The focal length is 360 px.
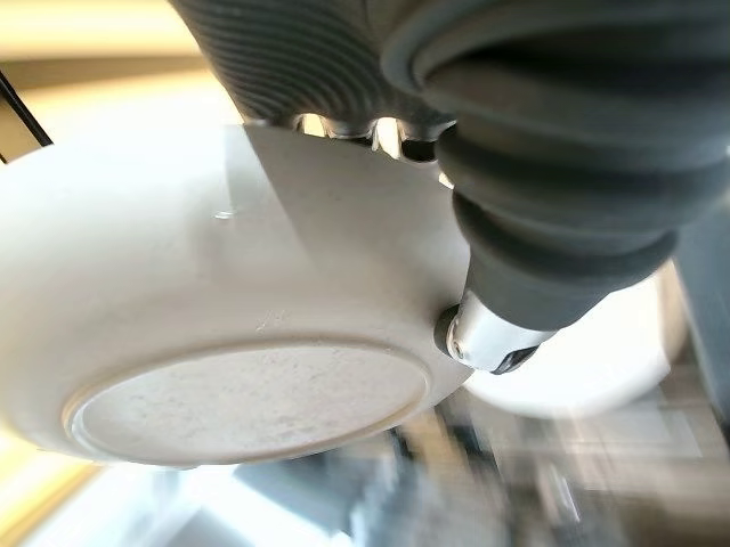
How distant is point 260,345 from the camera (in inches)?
3.94

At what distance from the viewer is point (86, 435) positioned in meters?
0.125

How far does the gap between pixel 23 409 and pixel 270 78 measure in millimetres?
116

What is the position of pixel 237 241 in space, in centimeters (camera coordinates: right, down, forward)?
(-3.2, -1.3, 8.6)

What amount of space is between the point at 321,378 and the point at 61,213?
0.087 meters

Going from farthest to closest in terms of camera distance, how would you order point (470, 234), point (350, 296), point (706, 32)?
1. point (350, 296)
2. point (470, 234)
3. point (706, 32)

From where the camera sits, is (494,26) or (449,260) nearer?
(494,26)

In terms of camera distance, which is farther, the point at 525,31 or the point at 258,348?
the point at 258,348

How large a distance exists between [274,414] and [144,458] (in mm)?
69

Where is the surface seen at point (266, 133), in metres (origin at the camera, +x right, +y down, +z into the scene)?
(-0.024, -0.036, 0.082)

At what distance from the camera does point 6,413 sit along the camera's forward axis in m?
0.103

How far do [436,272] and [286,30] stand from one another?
0.221 ft

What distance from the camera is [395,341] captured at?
0.382ft

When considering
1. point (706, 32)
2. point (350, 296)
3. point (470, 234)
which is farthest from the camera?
point (350, 296)

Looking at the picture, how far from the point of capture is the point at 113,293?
0.085 metres

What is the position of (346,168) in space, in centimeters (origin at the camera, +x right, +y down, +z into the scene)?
(-0.6, -3.1, 8.8)

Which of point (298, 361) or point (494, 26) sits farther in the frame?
point (298, 361)

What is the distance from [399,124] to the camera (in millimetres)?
108

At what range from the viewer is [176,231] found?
83mm

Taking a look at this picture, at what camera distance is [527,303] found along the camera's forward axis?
0.076 m

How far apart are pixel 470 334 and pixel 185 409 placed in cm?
10.4

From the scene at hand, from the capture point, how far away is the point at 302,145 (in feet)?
0.275
